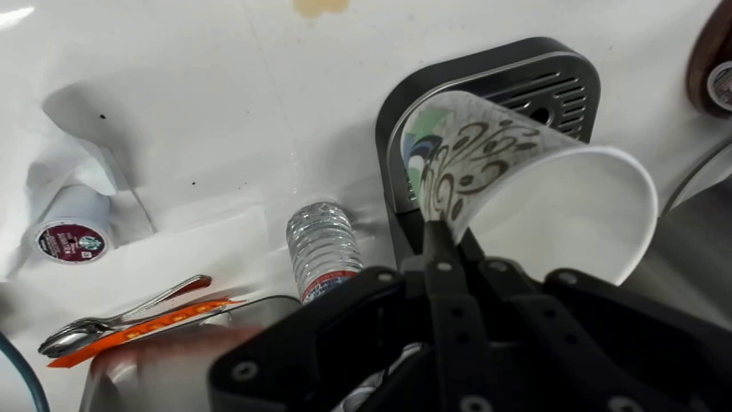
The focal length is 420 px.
- How far from the camera would you say the surface at x=355, y=154 is (centimetres)?
- Around 38.8 centimeters.
- In terms of depth, which comes first from the camera: the surface at x=211, y=45 or the surface at x=567, y=170?
- The surface at x=567, y=170.
- From where this photo was taken, how far away is the surface at x=639, y=82 (centimetres)?
- Around 42.0 centimeters.
